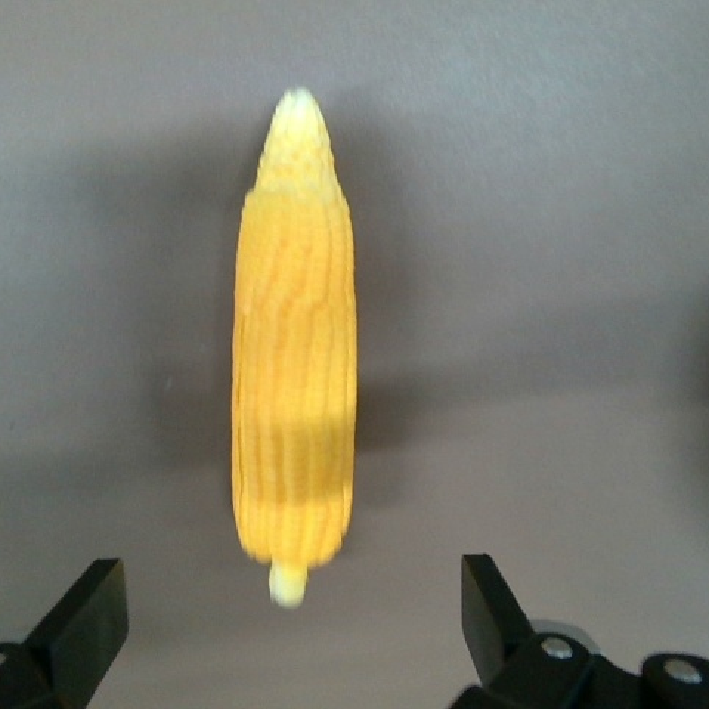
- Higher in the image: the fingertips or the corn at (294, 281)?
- the corn at (294, 281)
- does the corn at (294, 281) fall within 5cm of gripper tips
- no
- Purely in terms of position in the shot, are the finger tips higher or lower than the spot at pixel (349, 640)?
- higher
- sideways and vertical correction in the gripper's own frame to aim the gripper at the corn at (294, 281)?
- 0.2cm to the left, 8.1cm up
